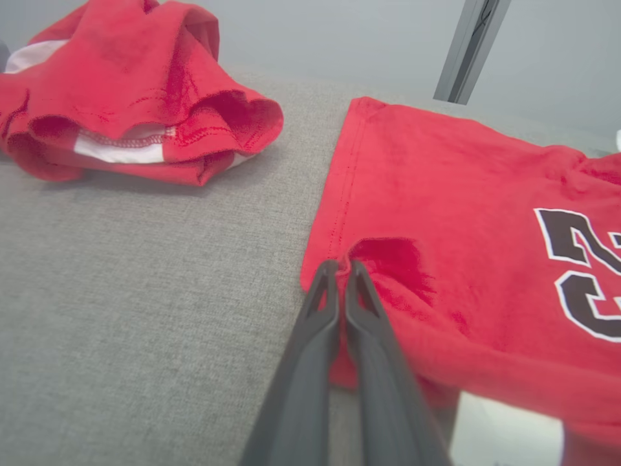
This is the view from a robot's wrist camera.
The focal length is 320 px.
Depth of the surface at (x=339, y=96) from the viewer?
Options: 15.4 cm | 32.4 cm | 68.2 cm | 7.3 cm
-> 32.4 cm
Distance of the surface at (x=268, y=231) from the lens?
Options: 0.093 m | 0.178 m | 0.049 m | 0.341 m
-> 0.178 m
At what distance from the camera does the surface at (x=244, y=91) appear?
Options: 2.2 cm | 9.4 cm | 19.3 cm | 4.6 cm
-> 19.3 cm
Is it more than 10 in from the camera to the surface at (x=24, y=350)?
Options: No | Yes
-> No
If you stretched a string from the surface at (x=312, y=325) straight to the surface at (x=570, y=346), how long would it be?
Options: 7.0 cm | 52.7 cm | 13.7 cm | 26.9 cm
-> 13.7 cm
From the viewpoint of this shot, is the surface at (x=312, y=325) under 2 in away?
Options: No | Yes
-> No
